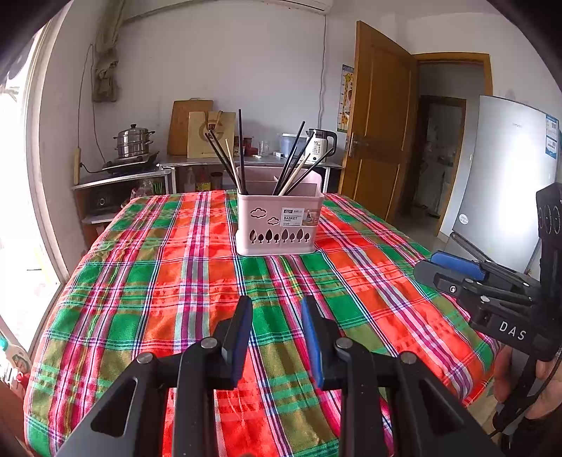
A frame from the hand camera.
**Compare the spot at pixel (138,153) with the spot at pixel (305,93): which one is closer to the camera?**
The spot at pixel (138,153).

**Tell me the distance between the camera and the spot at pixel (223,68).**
About 120 cm from the camera.

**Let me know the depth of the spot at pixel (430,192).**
314 cm.

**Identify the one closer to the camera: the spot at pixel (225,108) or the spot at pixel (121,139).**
The spot at pixel (121,139), by the look of it.

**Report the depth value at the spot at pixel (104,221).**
Approximately 109 cm.

